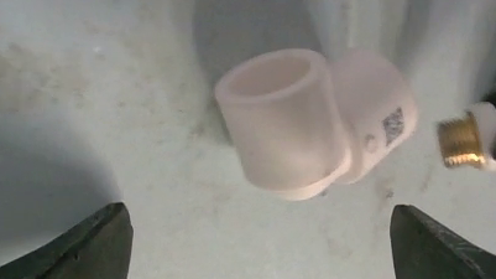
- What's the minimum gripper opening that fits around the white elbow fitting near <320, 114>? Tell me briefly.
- Something like 5.9 centimetres.
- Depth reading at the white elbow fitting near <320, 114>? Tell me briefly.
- That's 14.9 centimetres.
